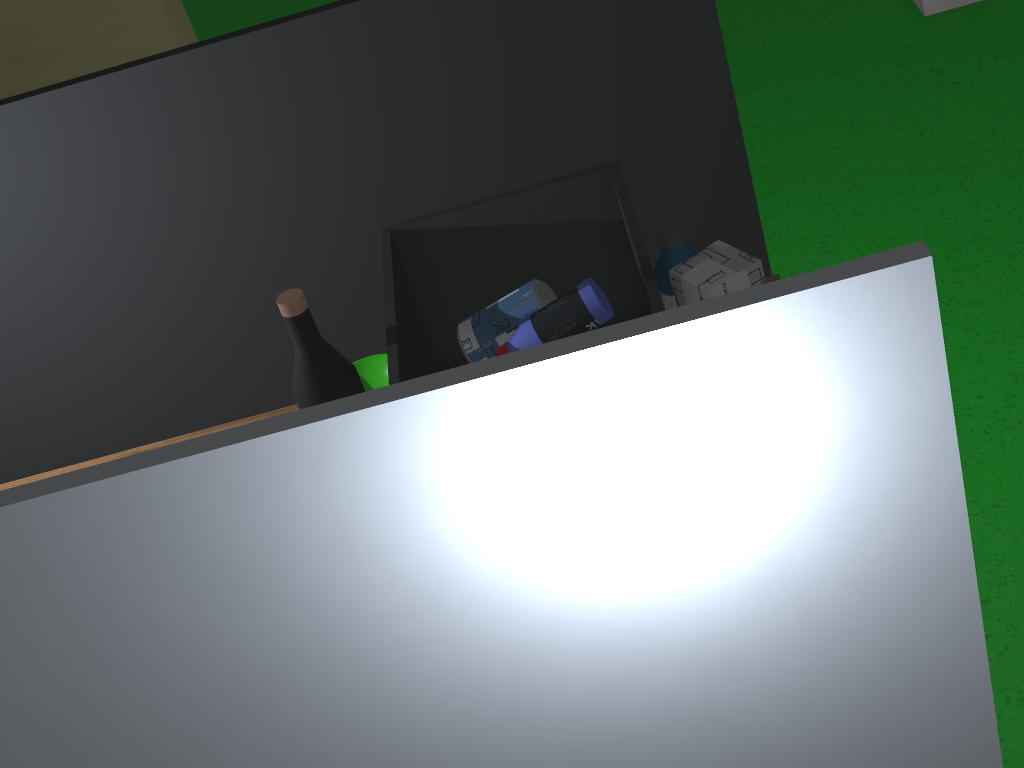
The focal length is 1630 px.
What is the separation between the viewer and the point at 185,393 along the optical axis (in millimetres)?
2339

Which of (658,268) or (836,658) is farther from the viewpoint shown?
(658,268)

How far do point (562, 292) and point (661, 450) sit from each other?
922 mm

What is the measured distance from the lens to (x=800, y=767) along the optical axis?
1.349 metres

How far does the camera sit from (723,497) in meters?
1.178

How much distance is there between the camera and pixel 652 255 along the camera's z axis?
2.270 meters

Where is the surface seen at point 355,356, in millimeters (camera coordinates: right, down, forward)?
(-223, -39, 2326)

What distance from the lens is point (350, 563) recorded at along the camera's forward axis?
1185mm

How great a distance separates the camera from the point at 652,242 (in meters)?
2.258

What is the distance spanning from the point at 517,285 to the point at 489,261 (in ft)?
0.166

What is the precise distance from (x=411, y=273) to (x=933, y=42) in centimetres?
218.5

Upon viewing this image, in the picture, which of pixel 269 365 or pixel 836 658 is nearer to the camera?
pixel 836 658

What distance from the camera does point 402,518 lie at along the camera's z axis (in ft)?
3.822

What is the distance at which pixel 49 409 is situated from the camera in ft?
7.664

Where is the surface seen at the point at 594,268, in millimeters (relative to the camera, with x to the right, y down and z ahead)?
(103, -145, 2040)

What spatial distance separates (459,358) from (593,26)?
45.6cm

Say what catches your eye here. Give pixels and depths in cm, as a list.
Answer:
- bottle (562, 318): 174.4 cm
